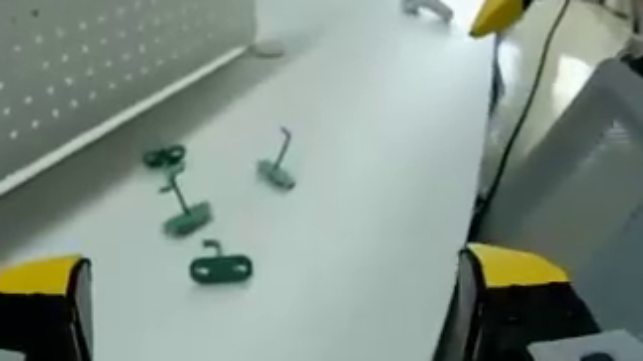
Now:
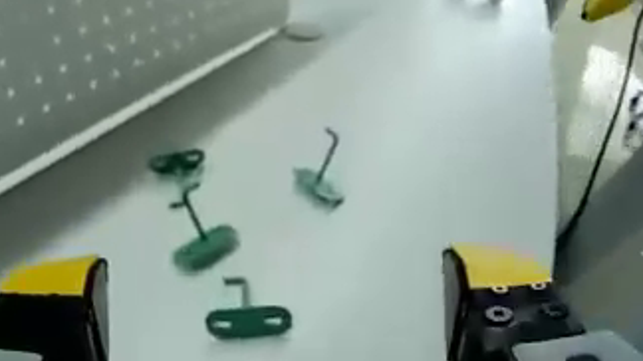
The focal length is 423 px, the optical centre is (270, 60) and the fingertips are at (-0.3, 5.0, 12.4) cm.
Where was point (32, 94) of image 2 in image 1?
[24, 112]
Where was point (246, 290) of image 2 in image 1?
[219, 250]
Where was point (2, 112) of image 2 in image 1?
[0, 127]
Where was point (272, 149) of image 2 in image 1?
[240, 146]
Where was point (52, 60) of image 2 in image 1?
[42, 83]
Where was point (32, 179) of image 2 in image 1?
[29, 180]
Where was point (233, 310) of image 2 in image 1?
[210, 259]
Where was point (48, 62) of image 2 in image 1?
[38, 85]
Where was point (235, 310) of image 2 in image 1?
[211, 259]
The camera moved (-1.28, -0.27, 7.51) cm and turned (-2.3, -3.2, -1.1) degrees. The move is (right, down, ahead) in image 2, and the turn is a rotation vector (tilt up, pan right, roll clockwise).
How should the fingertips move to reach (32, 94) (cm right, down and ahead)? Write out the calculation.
Same point in image 1: (24, 112)
Lens distortion: too large to triangulate
Depth by eye ≈ 29.9 cm
Right of the camera ≈ -19.0 cm
Down from the camera ≈ 2.7 cm
Offset = (right, down, depth) − fingertips = (-19.0, 2.7, 29.9) − (-0.3, 5.0, 12.4) = (-18.7, -2.3, 17.5) cm
Would closing now pinch that exact spot? no
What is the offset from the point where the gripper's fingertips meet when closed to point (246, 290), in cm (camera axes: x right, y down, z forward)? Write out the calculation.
Same point in image 1: (219, 250)
Lens distortion: too large to triangulate
Depth by eye ≈ 22.1 cm
Right of the camera ≈ -1.4 cm
Down from the camera ≈ 13.4 cm
Offset = (right, down, depth) − fingertips = (-1.4, 13.4, 22.1) − (-0.3, 5.0, 12.4) = (-1.1, 8.4, 9.7) cm
Would closing now pinch that exact spot? no
